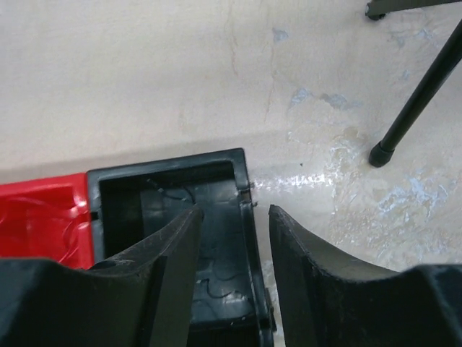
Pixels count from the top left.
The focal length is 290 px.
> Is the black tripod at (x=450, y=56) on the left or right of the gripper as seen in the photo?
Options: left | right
right
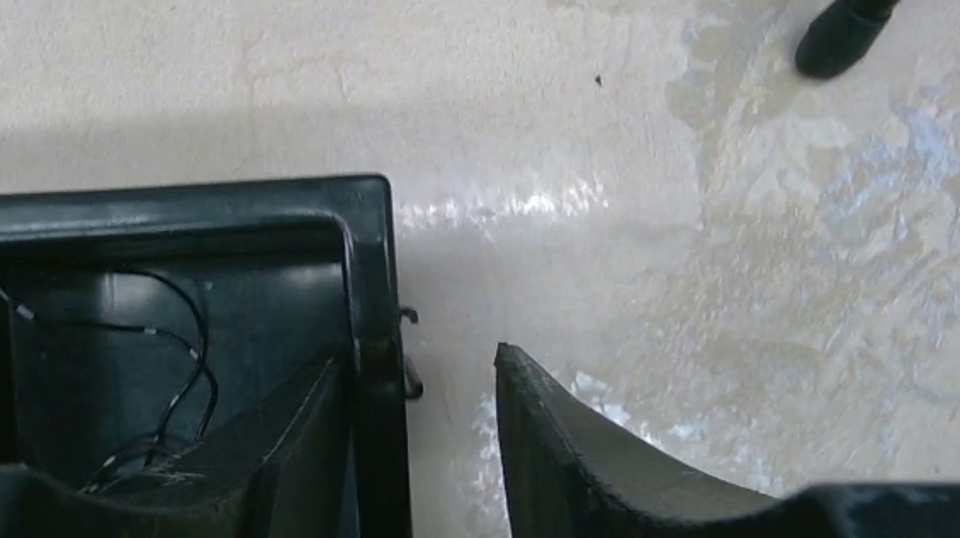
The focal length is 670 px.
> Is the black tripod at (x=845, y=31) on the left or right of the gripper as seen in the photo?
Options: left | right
right
